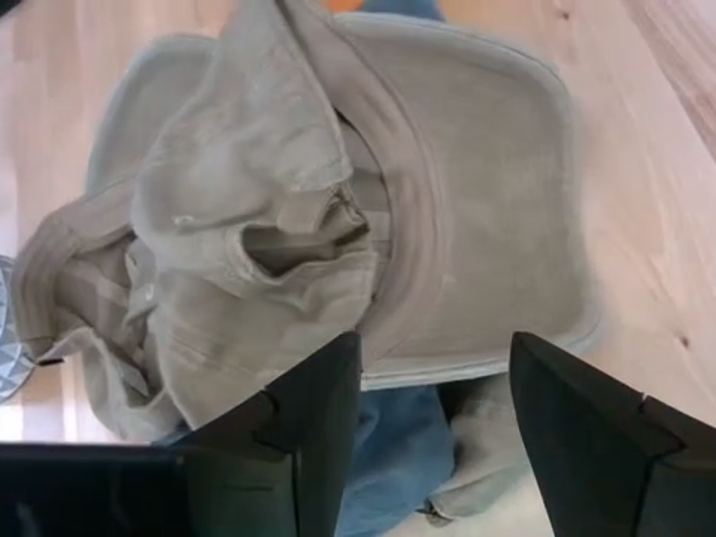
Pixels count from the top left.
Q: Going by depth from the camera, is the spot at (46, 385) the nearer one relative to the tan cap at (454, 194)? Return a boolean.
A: False
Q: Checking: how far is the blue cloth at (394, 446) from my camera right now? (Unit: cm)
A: 23.2 cm.
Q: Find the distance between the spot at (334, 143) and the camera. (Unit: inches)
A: 7.8 in.
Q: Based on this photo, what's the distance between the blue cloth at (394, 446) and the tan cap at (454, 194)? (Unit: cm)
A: 12.6 cm.
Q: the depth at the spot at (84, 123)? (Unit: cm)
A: 46.1 cm.
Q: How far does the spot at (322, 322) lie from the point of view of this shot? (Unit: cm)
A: 19.8 cm.
